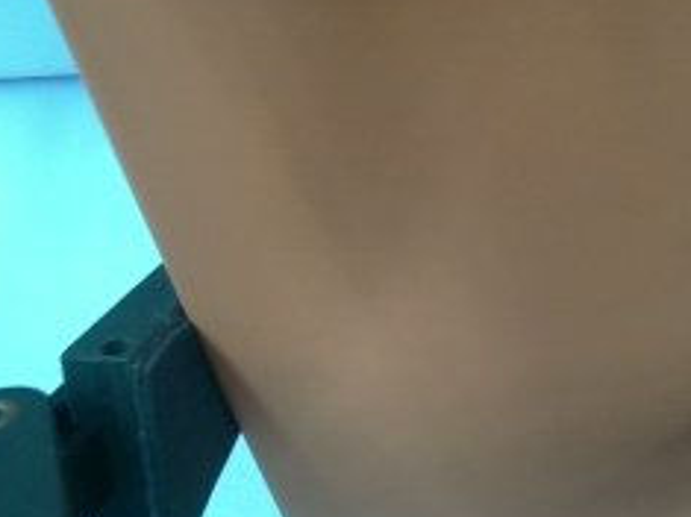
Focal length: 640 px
> Distance from the point at <260, 439> to the phone case at <527, 224>? Reply in plain English.
Approximately 47 mm.
> Distance between the point at <495, 515> and the point at <101, 442> please
Reply in plain English.
I'd say 50 mm.
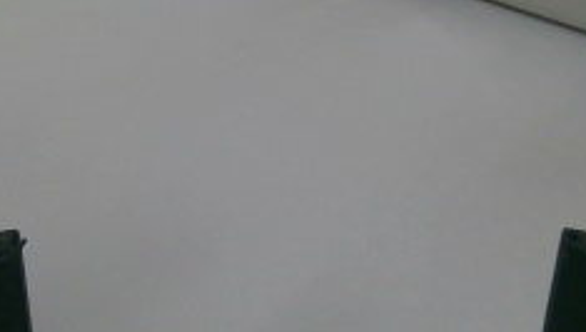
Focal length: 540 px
> Distance from the point at <447, 126> to the point at <497, 131>? Reply in plain English.
Approximately 25 mm.
> Distance between the point at <312, 230> and the point at <352, 298> please
Reply in plain English.
I'd say 35 mm.
